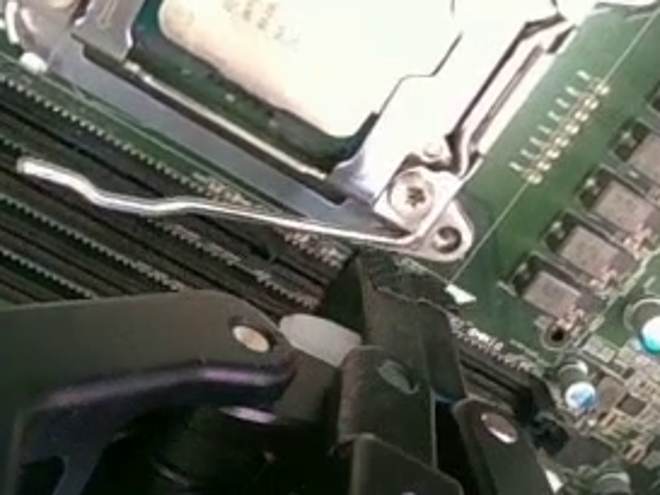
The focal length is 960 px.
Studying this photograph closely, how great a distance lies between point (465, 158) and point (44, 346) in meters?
0.101

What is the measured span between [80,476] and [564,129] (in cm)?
11.6

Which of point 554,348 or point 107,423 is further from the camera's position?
point 554,348

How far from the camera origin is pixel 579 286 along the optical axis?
7.42 inches

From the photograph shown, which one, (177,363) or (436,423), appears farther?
(436,423)

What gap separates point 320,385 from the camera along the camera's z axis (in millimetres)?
118

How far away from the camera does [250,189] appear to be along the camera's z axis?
0.584 ft

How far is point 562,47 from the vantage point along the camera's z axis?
166 mm

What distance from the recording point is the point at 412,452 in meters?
0.104

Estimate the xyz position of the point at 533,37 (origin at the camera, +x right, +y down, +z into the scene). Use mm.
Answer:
(34, -35, 165)

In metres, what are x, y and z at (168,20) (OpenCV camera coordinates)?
(-0.026, -0.036, 0.158)

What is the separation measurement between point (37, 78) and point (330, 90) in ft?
0.165

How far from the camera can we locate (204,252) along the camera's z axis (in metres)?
0.182

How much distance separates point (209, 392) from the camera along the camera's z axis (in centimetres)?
10.1

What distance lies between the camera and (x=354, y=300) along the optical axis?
14.7 cm

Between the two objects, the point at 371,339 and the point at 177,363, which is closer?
the point at 177,363

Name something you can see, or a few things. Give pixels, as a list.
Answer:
- thin wire locking lever (182, 204)
